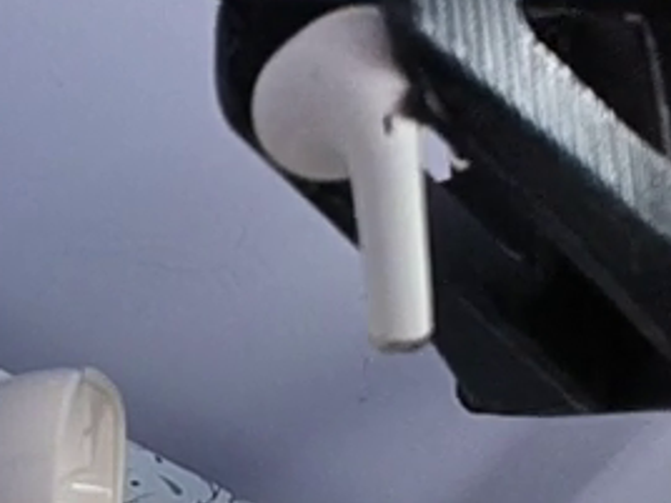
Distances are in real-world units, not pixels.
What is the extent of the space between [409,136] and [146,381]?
68.7 centimetres

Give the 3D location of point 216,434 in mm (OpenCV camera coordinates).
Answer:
(-102, 159, 725)

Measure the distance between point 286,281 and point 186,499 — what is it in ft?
0.633

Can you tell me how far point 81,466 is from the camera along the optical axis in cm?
7.5

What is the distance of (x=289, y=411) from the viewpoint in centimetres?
71.1

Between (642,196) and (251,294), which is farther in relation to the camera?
(251,294)

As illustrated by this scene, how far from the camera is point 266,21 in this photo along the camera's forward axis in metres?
0.085

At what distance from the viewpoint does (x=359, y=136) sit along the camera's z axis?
73mm

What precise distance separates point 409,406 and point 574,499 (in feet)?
0.544

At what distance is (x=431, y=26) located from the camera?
0.069m

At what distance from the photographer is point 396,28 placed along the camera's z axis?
7.0 centimetres

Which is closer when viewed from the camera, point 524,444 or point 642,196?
point 642,196

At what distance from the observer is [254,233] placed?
0.691m

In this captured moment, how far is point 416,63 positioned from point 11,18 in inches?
27.90

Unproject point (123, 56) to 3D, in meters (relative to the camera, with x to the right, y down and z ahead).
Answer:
(-0.173, -0.164, 0.682)

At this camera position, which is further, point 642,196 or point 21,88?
point 21,88

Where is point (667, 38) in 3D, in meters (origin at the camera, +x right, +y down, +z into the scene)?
(0.047, -0.030, 0.112)

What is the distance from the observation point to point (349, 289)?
688 mm

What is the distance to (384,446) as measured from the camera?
27.76 inches

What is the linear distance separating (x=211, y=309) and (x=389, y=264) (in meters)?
0.646
